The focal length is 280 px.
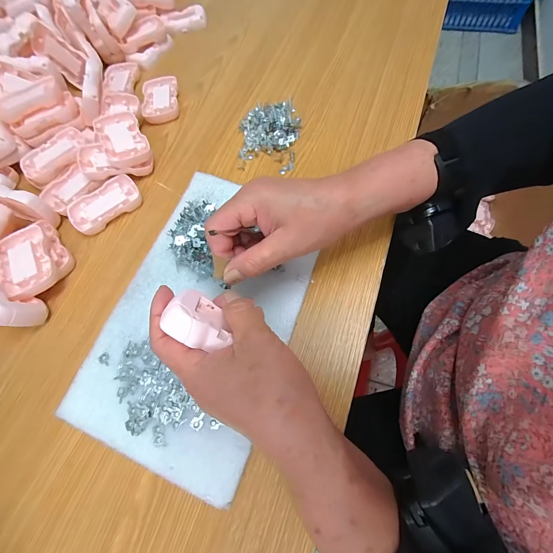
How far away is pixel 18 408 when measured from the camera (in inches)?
11.08

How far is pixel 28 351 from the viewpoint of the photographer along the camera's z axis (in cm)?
30.6

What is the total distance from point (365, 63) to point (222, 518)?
60.7 cm

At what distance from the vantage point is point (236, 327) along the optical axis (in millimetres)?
199

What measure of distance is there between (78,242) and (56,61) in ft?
1.161

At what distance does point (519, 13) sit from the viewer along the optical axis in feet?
4.985

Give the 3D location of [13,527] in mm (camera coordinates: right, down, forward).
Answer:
(-227, 216, 245)

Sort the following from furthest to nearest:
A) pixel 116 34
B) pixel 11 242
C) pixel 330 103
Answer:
pixel 116 34 → pixel 330 103 → pixel 11 242

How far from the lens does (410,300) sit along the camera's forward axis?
44.8cm

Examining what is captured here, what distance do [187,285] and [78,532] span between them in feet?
0.746

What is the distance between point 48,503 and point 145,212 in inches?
12.12

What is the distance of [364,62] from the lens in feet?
1.474

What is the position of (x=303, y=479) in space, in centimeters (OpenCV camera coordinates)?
(1.5, 11.5, 16.1)

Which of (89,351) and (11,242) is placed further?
(11,242)

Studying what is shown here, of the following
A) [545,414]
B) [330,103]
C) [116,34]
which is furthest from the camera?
[116,34]

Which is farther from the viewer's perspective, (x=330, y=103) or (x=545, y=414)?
(x=330, y=103)

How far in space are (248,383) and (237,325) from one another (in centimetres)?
4.3

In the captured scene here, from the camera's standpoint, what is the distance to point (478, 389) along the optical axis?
0.770 feet

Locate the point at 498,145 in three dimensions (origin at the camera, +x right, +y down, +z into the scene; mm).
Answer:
(215, -127, 275)

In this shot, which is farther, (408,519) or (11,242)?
(11,242)

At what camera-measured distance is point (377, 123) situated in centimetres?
39.6

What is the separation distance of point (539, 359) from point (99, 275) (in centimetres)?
42.6

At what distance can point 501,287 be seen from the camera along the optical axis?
273 mm
